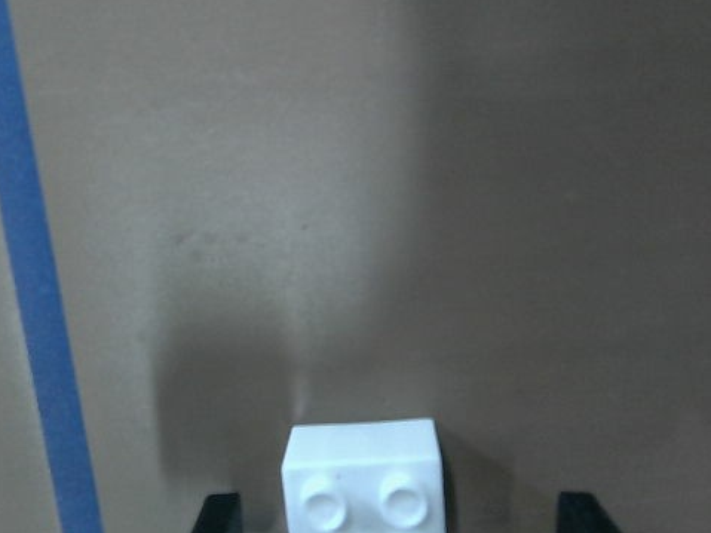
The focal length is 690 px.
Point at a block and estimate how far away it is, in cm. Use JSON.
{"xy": [362, 484], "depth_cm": 14.4}
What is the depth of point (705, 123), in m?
0.144
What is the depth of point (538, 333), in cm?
15.3
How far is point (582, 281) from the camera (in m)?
0.151
